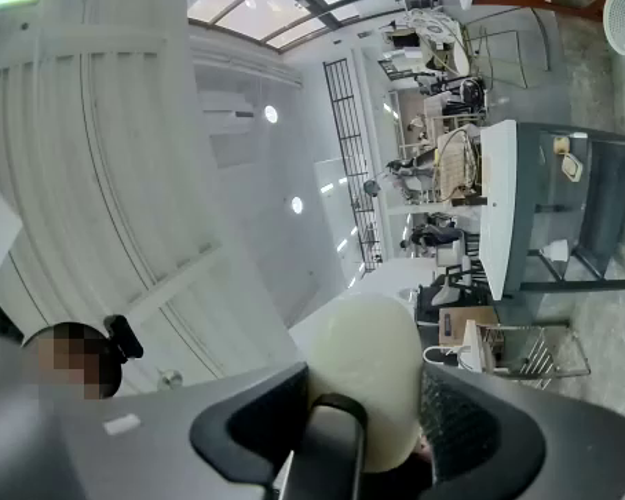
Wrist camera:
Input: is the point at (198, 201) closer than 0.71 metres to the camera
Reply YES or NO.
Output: NO
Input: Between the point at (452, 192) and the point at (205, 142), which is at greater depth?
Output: the point at (205, 142)
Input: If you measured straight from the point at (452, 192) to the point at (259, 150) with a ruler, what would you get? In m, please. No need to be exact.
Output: 5.7 metres
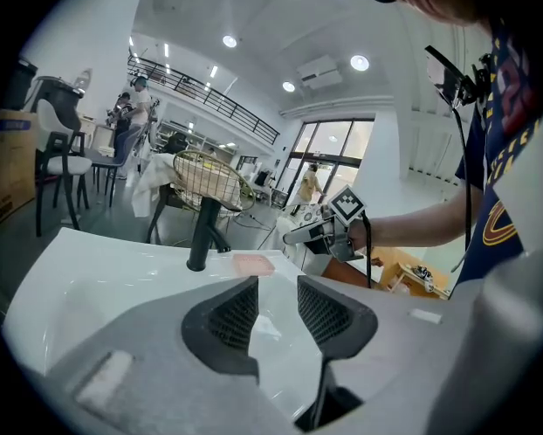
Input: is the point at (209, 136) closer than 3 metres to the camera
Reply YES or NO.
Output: NO
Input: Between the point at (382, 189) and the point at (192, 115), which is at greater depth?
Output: the point at (192, 115)
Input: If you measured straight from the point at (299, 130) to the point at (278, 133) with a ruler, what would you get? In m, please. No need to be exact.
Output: 1.1 metres
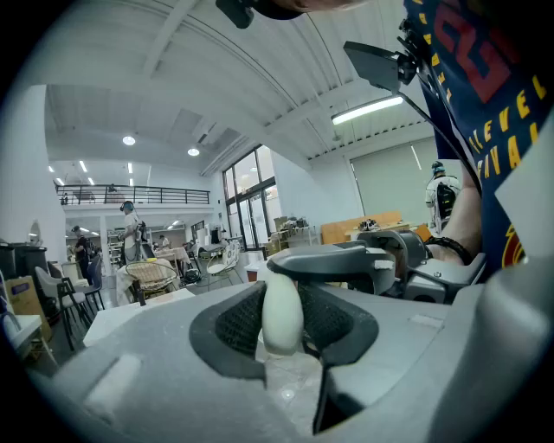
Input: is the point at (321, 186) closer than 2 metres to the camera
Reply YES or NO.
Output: NO
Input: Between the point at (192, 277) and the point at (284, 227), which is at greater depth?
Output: the point at (284, 227)
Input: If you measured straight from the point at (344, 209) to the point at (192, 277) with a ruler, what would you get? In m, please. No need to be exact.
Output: 3.9 metres
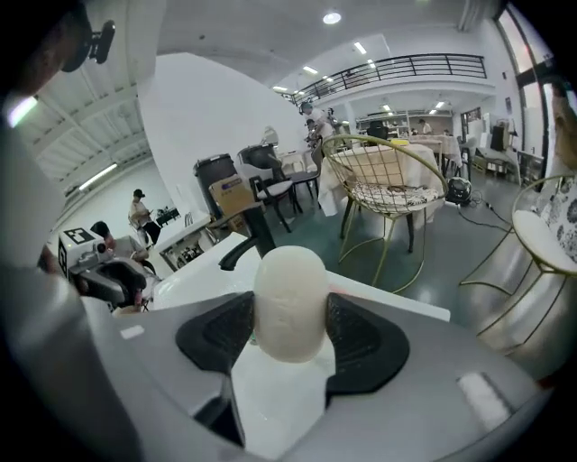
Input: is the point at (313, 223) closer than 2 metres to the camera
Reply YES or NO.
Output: YES
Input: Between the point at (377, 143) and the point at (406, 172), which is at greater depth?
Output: the point at (406, 172)
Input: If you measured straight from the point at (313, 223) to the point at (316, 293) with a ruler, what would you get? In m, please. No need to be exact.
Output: 1.4 metres
